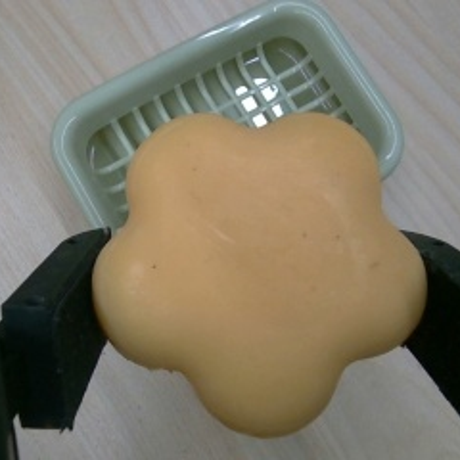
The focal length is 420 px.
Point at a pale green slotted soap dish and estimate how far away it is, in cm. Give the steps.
Pixel: (273, 66)
Edges: (52, 141), (370, 81)
Apparent size = sqrt((370 - 52)^2 + (141 - 81)^2) = 324 px
Actual size ≈ 12.4 cm
Depth = focal length * actual size / apparent size = 420 * 12.4 / 324 = 16.1 cm
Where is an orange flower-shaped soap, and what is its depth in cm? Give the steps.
Pixel: (261, 284)
Edges: (135, 361), (373, 155)
Apparent size = sqrt((373 - 135)^2 + (361 - 155)^2) = 315 px
Actual size ≈ 5.6 cm
Depth = focal length * actual size / apparent size = 420 * 5.6 / 315 = 7.5 cm
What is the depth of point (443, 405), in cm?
17.7
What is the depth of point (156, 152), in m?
0.07
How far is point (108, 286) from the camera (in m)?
0.07
